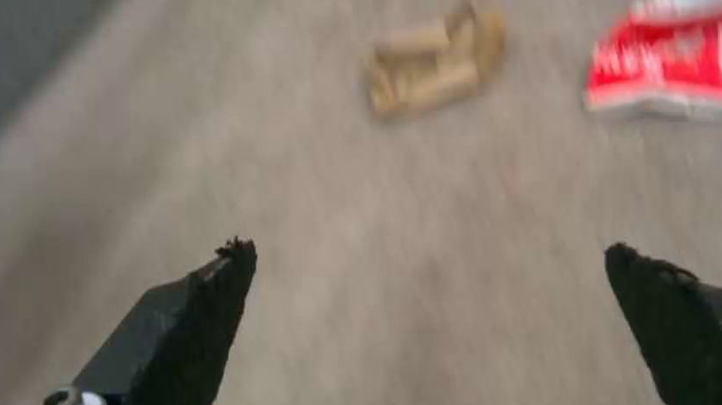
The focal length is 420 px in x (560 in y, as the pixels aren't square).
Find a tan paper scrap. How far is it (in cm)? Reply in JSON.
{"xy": [433, 61], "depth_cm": 50.6}
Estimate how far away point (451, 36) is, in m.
0.495
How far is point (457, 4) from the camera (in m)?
0.593
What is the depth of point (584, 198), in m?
0.441
